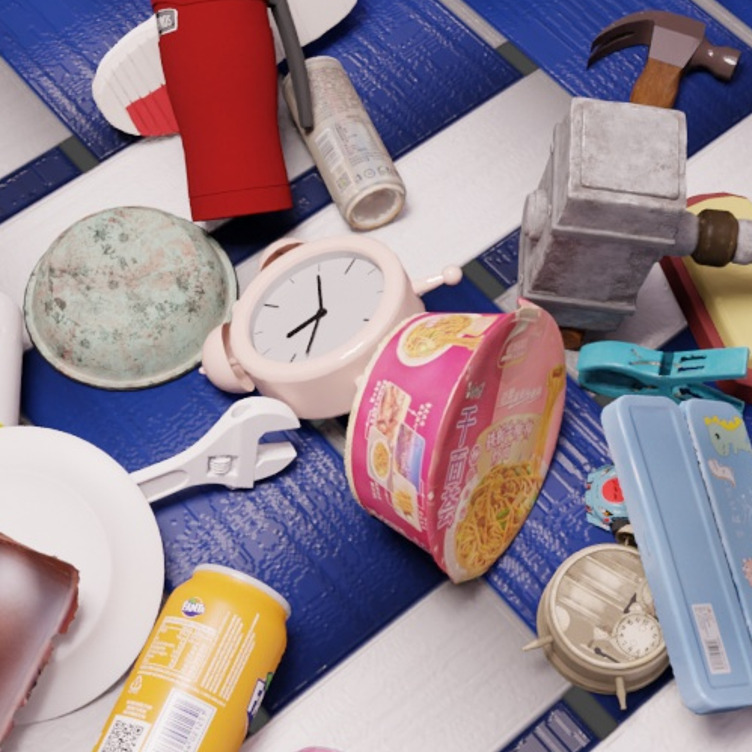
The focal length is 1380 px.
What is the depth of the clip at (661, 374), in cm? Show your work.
Opposite edges: (575, 368), (747, 373)
Actual size ≈ 12.1 cm
Size in pixels = sqrt((747 - 575)^2 + (373 - 368)^2) = 172 px
Distance from the camera = focal length * actual size / size in pixels = 1380 * 12.1 / 172 = 97.1 cm
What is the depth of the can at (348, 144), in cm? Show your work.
Opposite edges: (307, 59), (389, 224)
Actual size ≈ 14.1 cm
Size in pixels = sqrt((389 - 307)^2 + (224 - 59)^2) = 184 px
Distance from the camera = focal length * actual size / size in pixels = 1380 * 14.1 / 184 = 105.8 cm
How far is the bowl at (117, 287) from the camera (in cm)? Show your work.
Opposite edges: (23, 298), (236, 298)
Actual size ≈ 15.5 cm
Size in pixels = 236 - 23 = 213 px
Distance from the camera = focal length * actual size / size in pixels = 1380 * 15.5 / 213 = 100.4 cm
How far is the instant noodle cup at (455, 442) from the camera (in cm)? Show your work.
Opposite edges: (455, 312), (455, 582)
Actual size ≈ 17.4 cm
Size in pixels = 582 - 312 = 270 px
Distance from the camera = focal length * actual size / size in pixels = 1380 * 17.4 / 270 = 88.9 cm
